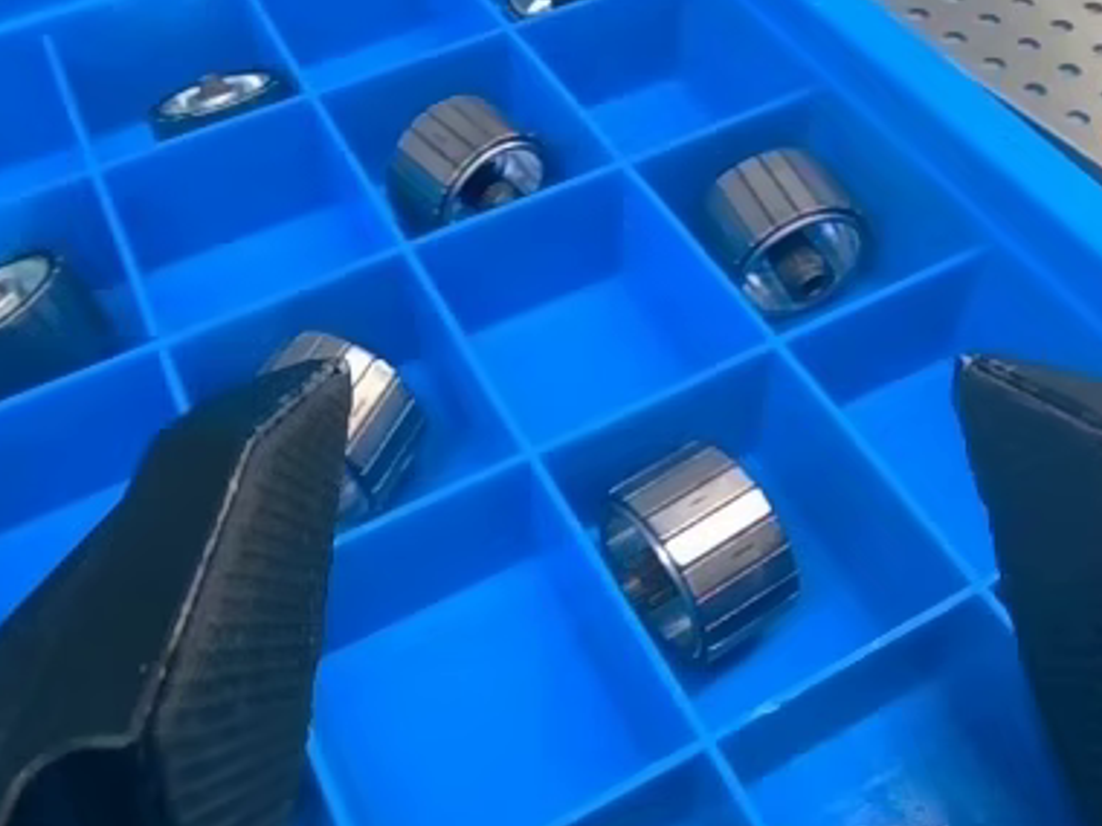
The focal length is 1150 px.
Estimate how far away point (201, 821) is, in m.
0.065
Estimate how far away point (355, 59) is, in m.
0.312
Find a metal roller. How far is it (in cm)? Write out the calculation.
Pixel: (700, 557)
Opposite edges: (645, 470), (753, 631)
Apparent span = sqrt((753 - 645)**2 + (631 - 470)**2) = 194 px
Real span ~ 3.3 cm
Distance = focal length * real span / apparent span = 1150 * 3.3 / 194 = 19.6 cm
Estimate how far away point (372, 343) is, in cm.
24.6
